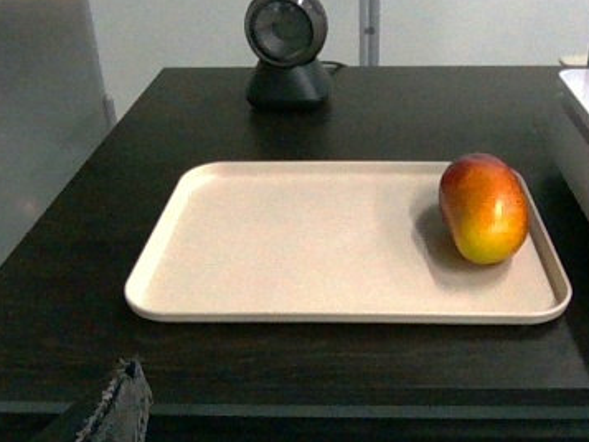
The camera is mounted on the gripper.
1. Hey, quick one: is the round scanner or the mango the smaller object in real life?
the mango
2. To be placed on the mango, does the round scanner have to go down or up in the frame?
down
3. To get to the round scanner, which way along the depth axis does the mango move, closer to the camera or farther from it?
farther
